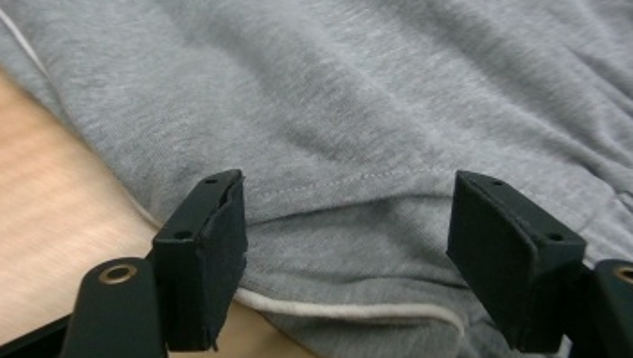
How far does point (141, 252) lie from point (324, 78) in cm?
8.1

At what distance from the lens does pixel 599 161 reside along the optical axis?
0.504 feet

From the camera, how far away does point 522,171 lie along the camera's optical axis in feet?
0.47

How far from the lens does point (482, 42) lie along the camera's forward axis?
168 mm

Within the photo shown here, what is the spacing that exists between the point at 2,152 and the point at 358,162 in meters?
0.11

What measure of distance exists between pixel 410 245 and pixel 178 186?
65 mm

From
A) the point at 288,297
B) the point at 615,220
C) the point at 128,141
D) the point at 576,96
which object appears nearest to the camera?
the point at 288,297

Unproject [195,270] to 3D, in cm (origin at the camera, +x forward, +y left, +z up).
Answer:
(6.6, 2.1, -1.6)

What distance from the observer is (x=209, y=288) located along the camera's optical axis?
0.230 ft

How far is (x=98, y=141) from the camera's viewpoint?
120 millimetres

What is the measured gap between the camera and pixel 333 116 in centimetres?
12.8

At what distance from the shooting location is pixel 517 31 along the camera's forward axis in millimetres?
174

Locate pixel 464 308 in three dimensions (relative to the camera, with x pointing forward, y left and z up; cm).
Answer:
(10.0, -3.8, -3.3)

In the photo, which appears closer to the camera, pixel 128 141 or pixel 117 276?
pixel 117 276

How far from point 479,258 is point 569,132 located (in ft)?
0.36

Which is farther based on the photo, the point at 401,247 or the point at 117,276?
the point at 401,247

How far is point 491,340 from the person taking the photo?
9.9 cm
